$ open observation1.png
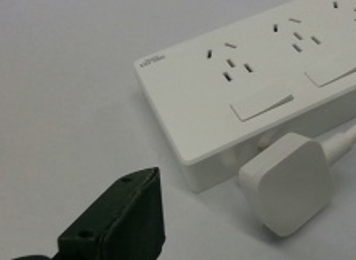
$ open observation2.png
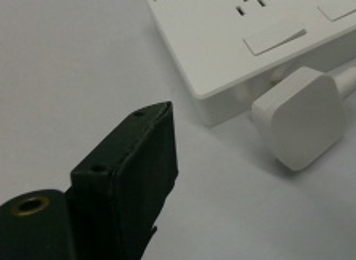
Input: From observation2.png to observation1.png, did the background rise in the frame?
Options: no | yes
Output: no
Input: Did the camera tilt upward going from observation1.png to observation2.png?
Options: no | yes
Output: no
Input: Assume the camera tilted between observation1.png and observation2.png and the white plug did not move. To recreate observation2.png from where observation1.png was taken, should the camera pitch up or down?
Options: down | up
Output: down
